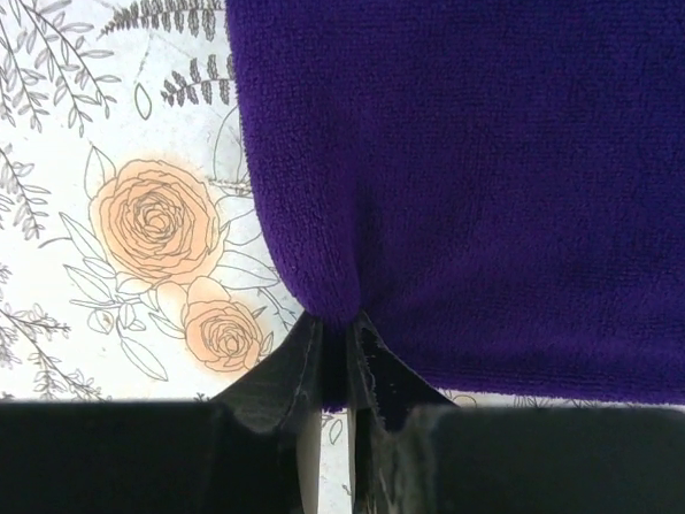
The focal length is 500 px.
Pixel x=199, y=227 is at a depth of 15.0 cm.
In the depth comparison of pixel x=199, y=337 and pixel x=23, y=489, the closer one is pixel x=23, y=489.
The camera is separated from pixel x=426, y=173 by 12.8 cm.
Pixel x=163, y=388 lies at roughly 17.1 cm from the camera.
